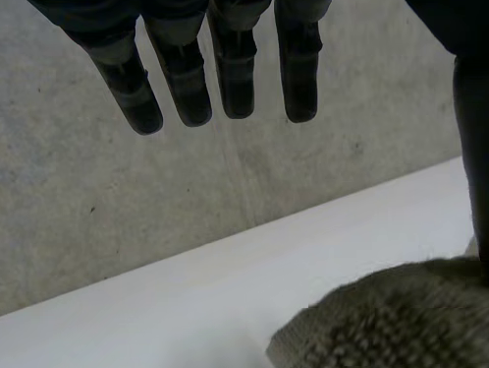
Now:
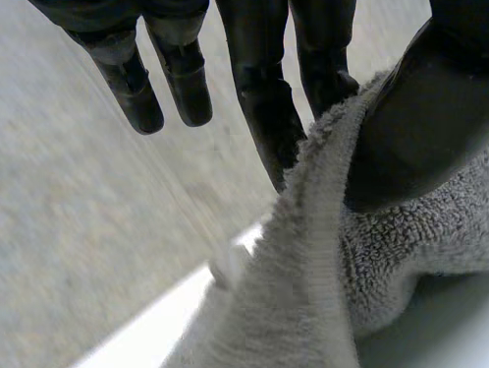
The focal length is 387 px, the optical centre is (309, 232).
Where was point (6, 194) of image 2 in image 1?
[59, 102]
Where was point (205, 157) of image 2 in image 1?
[271, 125]
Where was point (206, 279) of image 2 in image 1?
[225, 255]
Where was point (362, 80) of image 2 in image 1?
hidden
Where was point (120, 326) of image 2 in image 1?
[129, 268]
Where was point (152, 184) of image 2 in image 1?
[207, 136]
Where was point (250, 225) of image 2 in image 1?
[294, 211]
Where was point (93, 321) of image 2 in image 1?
[105, 254]
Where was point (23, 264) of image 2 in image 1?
[55, 177]
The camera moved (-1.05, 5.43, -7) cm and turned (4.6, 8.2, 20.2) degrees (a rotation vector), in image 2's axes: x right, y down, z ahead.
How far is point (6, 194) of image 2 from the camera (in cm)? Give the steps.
Match in image 1: (59, 102)
Lens distortion: small
Corrected for the turn = (59, 102) rotated by (-4.6, -8.2, -20.2) degrees = (-51, 235)
Disparity in x = -51 - 6 = -57 px
Pixels from centre = -51 - 309 = -360 px
Depth = (focal length * move right - pixels from centre * move ahead) / disparity = (387 * (-1.05) - (-360) * (-7)) / (-57) = (-406.35 - 2520) / (-57) = -2926.35 / (-57) = 51.3 cm
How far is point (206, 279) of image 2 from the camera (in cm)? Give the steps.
Match in image 1: (225, 255)
Lens distortion: small
Corrected for the turn = (225, 255) rotated by (-4.6, -8.2, -20.2) degrees = (184, 327)
Disparity in y = 327 - 279 = 48 px
Pixels from centre = 327 - 232 = 95 px
Depth = (focal length * move down - pixels from centre * move ahead) / disparity = (387 * 5.43 - 95 * (-7)) / 48 = (2101.41 - (-665)) / 48 = 2766.41 / 48 = 57.6 cm
